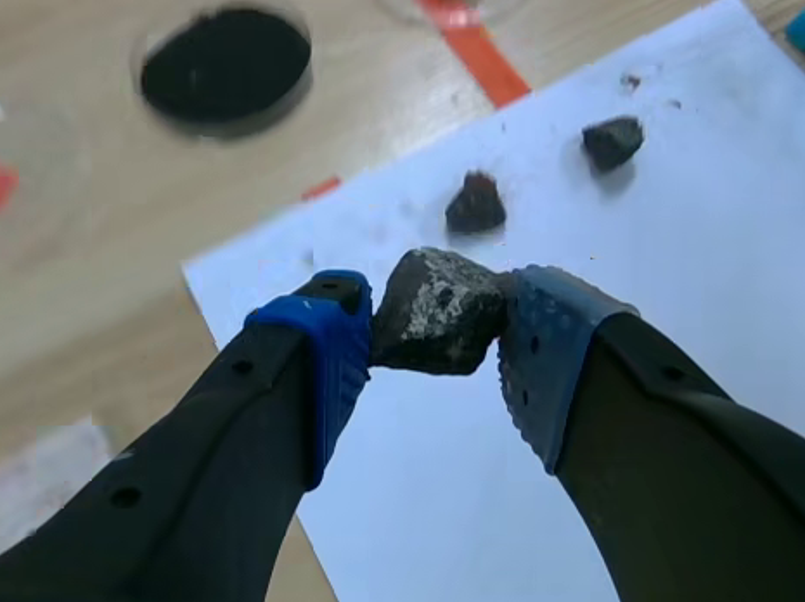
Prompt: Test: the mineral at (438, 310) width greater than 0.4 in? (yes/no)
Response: Yes

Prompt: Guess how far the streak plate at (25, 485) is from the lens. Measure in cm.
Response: Roughly 24.6 cm

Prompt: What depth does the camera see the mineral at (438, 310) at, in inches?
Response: Roughly 4.9 in

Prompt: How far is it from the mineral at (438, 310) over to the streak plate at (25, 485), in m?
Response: Roughly 0.196 m

